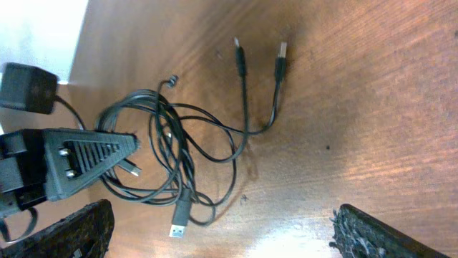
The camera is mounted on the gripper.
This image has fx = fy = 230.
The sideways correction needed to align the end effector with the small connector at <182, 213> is 4 cm to the left.
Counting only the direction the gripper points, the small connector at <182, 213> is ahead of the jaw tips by 9 cm.
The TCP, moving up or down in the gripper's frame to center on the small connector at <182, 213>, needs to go 9 cm down.
